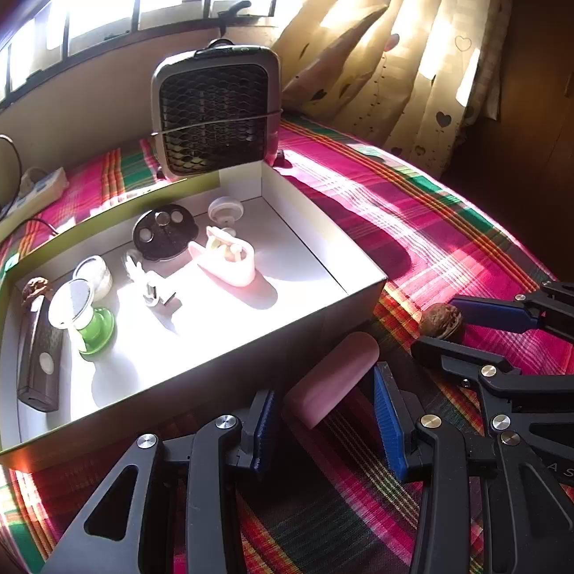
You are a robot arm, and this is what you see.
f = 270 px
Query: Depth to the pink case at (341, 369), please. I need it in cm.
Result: About 11.3 cm
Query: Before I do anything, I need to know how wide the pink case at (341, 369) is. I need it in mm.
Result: About 18 mm
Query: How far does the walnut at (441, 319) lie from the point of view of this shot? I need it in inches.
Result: About 5.3 in
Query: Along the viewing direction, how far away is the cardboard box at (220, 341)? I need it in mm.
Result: About 132 mm
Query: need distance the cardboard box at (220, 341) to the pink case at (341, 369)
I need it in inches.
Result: About 2.5 in
